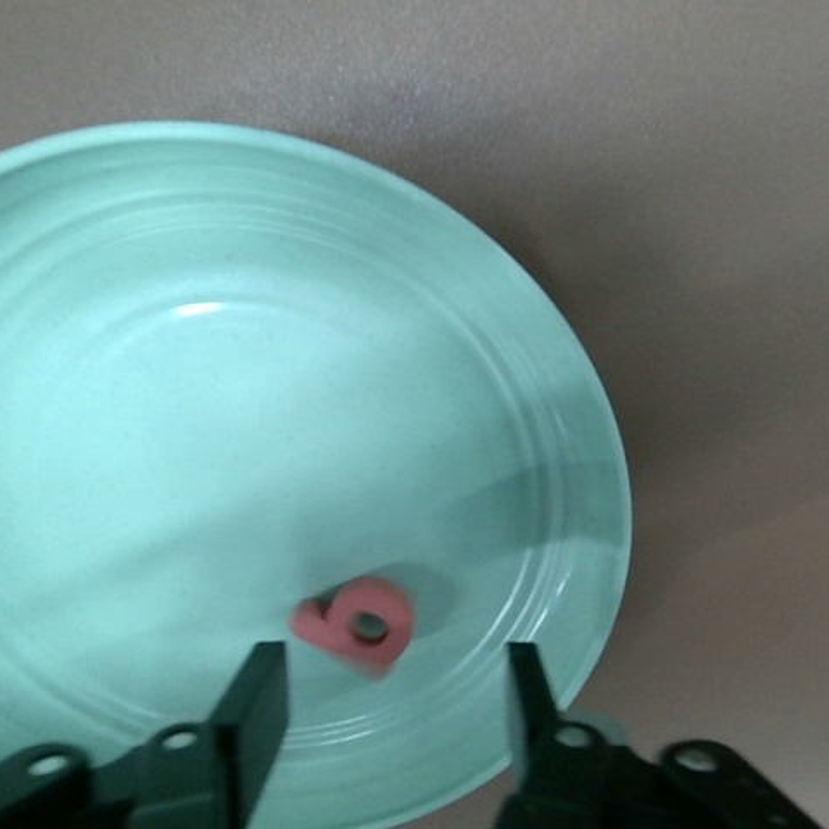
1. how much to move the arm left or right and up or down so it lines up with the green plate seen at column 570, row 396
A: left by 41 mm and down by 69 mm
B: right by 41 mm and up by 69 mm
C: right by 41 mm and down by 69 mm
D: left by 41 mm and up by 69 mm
B
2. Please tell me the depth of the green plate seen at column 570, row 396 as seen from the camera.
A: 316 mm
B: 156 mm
B
